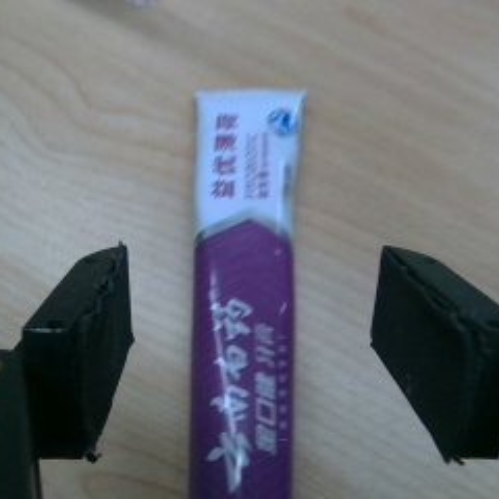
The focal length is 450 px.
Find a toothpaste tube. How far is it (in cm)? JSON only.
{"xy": [248, 119], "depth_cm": 17.6}
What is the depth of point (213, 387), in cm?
13.6
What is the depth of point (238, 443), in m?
0.131
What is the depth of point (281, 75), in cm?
20.1
